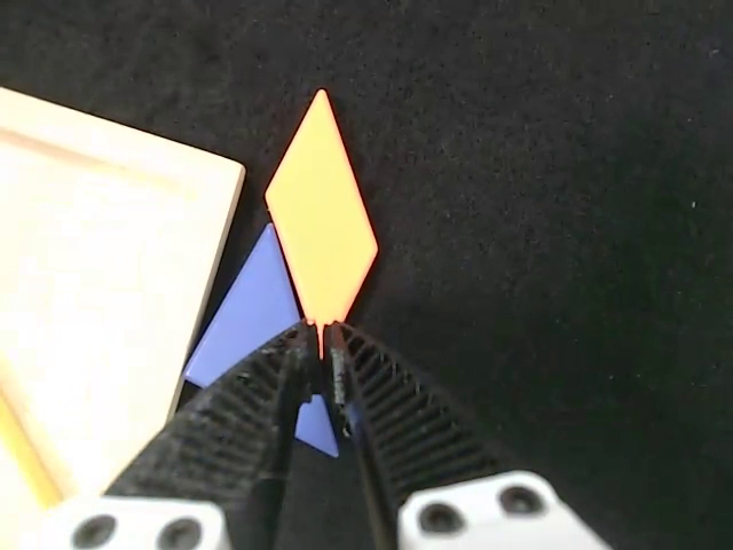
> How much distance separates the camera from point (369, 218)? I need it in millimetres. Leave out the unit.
158
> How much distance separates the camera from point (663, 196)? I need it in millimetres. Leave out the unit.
169
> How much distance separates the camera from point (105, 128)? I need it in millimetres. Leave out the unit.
149
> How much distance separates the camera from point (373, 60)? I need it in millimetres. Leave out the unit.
159
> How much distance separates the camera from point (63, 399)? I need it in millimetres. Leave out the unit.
145
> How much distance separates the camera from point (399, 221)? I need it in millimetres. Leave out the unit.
159
